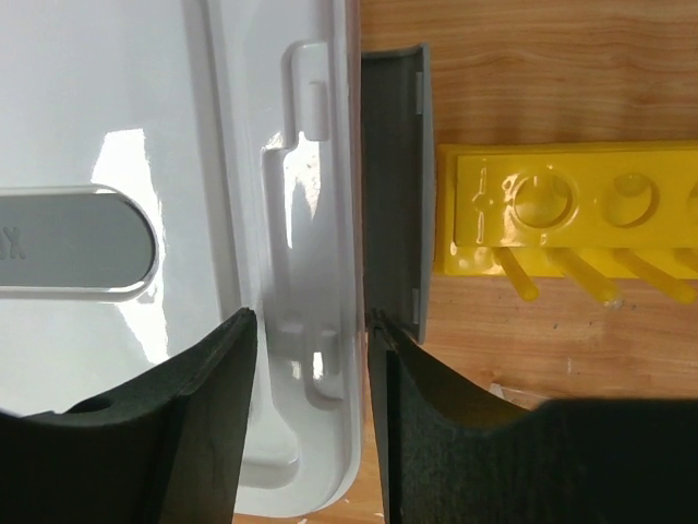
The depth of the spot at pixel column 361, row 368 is 5.8 inches.
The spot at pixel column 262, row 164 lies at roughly 5.1 inches from the camera.
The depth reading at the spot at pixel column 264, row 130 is 5.1 inches.
